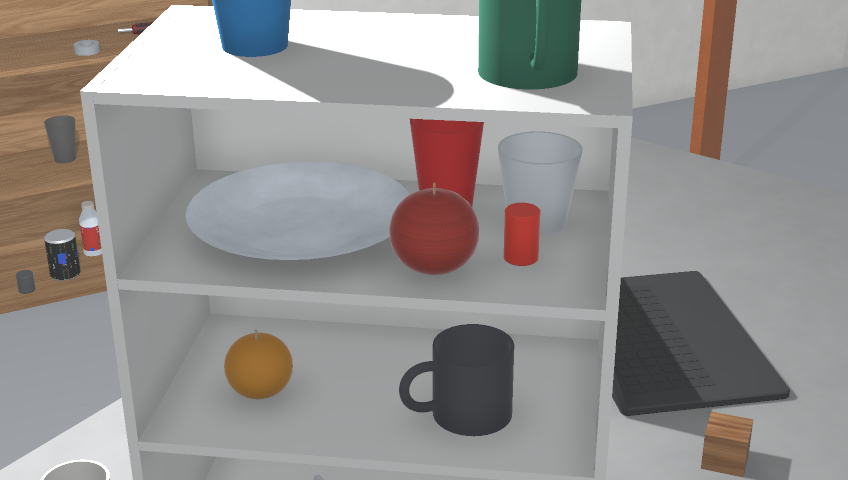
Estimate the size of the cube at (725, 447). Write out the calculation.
Physical size ≈ 6.7 cm
Opposite edges: (721, 472), (732, 415)
Apparent size = √((732 − 721)² + (472 − 415)²) = 58 px
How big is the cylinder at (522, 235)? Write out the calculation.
Physical size ≈ 5.6 cm
Opposite edges: (522, 203), (522, 265)
Apparent size = 265 − 203 = 62 px
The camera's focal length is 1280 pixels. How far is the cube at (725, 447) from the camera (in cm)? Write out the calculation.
Distance = focal length × physical size ÷ apparent size = 1280 × 6.7 ÷ 58 = 147.9 cm
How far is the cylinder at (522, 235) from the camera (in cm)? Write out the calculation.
Distance = focal length × physical size ÷ apparent size = 1280 × 5.6 ÷ 62 = 115.6 cm
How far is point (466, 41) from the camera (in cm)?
117.1
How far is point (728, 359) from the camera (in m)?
1.668
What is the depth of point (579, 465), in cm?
118.4
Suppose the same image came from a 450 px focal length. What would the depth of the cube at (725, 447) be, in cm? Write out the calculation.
Distance = focal length × physical size ÷ apparent size = 450 × 6.7 ÷ 58 = 52.0 cm
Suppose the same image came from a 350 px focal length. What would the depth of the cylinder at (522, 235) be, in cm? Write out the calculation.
Distance = focal length × physical size ÷ apparent size = 350 × 5.6 ÷ 62 = 31.6 cm
